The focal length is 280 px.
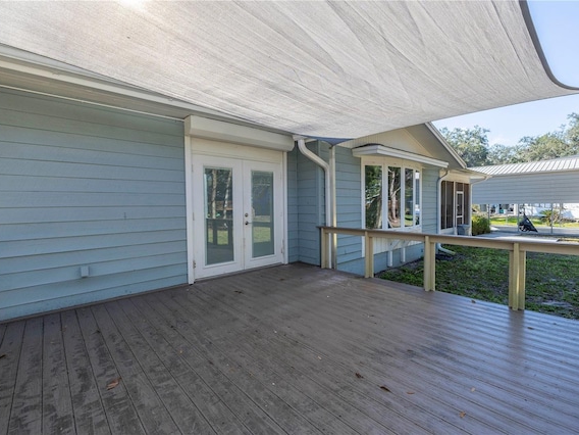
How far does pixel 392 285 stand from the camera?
4176 mm

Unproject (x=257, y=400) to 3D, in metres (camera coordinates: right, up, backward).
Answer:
(-0.20, -1.16, -1.77)

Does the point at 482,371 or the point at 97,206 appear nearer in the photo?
the point at 482,371

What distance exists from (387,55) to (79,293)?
13.4 ft

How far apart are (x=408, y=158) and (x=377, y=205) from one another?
4.17 feet

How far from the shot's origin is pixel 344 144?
18.3ft

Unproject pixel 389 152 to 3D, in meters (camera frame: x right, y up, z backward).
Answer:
(2.10, 1.35, -5.80)

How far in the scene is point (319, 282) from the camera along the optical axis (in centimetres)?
439

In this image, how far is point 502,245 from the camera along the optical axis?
3188 millimetres

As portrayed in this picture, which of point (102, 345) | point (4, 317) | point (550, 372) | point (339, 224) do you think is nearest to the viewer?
point (550, 372)

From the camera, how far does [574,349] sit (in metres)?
2.29

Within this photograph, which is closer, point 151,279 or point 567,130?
point 151,279

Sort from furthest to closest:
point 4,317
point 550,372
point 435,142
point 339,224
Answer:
1. point 435,142
2. point 339,224
3. point 4,317
4. point 550,372

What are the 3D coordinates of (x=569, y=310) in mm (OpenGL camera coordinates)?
(4175, -1392, -4097)

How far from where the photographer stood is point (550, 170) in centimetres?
1245

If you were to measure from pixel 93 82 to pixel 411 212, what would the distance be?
6938 millimetres

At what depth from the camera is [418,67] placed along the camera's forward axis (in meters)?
1.86

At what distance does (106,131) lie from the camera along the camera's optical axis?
353 centimetres

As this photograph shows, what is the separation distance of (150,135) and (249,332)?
2.94 m

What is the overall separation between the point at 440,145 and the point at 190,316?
7.34 m

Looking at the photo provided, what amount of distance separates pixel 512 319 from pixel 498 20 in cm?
287

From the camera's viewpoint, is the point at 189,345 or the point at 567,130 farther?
the point at 567,130

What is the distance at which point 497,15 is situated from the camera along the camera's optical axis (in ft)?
4.49
